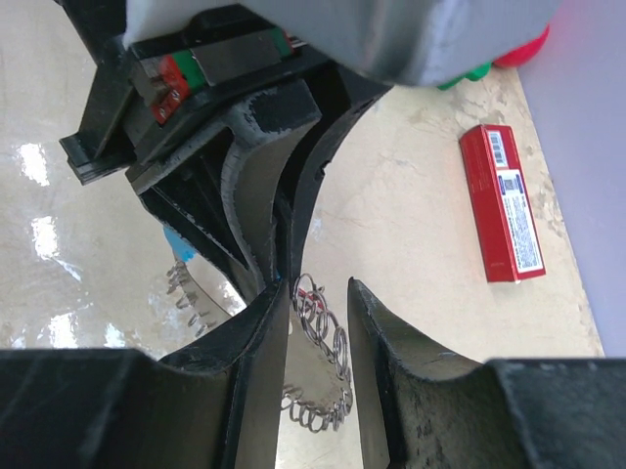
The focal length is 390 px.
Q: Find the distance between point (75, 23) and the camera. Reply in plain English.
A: The camera is 10.6 centimeters from point (75, 23).
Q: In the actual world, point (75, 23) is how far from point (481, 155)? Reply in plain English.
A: Roughly 43.4 centimeters in a straight line.
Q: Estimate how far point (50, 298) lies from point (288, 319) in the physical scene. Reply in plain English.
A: Roughly 27.8 centimeters.
